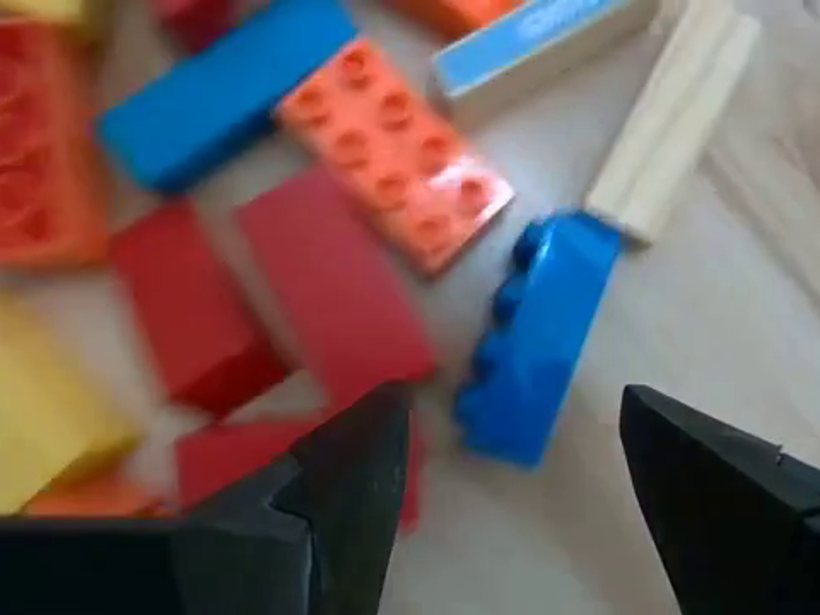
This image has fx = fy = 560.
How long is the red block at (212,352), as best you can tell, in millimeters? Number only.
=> 61
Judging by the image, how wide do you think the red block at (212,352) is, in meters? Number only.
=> 0.027
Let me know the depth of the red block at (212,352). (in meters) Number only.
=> 0.145
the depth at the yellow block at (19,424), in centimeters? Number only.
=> 13.5
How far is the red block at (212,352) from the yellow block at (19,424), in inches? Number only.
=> 1.9
